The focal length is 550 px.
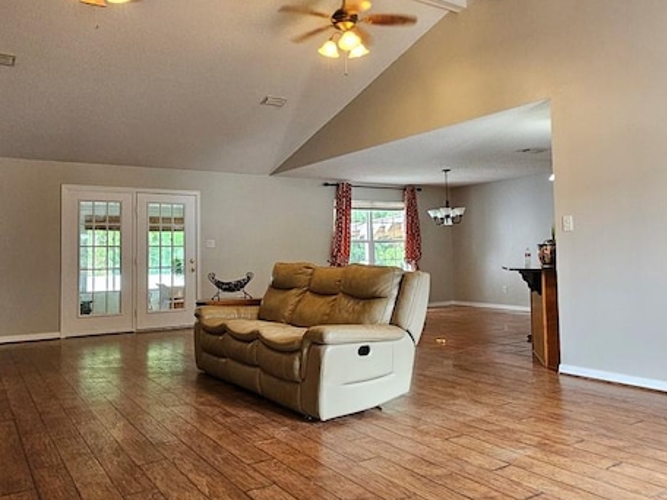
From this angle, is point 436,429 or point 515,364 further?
point 515,364

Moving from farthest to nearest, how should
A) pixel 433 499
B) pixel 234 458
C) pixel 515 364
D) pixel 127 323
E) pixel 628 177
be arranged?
pixel 127 323 > pixel 515 364 > pixel 628 177 > pixel 234 458 > pixel 433 499

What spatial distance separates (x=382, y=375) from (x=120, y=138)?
473cm

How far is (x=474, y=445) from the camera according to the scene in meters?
2.95

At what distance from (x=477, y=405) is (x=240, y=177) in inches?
223

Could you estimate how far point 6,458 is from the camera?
286 centimetres

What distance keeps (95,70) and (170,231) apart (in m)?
2.95

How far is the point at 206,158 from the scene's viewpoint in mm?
7610

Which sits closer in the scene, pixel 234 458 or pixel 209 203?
pixel 234 458

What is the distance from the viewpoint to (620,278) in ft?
13.6

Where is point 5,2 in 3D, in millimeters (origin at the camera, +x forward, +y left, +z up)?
(4198, 2536, 1918)

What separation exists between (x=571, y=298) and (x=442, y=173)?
4.39 meters

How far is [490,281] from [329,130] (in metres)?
4.56

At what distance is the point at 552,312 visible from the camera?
4.90 m

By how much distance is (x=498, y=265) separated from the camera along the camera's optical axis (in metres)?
9.77

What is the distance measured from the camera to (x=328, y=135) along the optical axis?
7135 millimetres

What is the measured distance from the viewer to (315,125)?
7.16 m

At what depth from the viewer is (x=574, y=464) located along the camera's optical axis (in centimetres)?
265

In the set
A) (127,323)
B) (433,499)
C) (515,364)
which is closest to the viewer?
(433,499)

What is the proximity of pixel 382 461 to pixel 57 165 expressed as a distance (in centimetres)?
609

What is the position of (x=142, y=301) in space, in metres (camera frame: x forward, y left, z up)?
(7.63, 2.62, -0.70)

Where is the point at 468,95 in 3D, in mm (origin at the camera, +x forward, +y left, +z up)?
(5128, -1275, 1458)

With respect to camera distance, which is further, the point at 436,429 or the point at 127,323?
the point at 127,323
